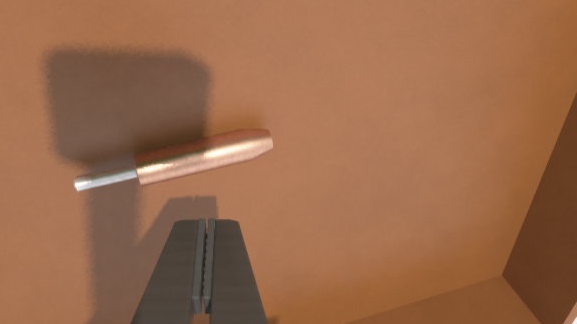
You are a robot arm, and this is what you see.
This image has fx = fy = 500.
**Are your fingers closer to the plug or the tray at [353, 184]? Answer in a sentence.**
It would be the plug.

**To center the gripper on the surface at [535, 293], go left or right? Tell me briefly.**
My answer: right.

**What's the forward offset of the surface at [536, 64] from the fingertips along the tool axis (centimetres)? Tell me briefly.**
About 6.5 cm along the axis.

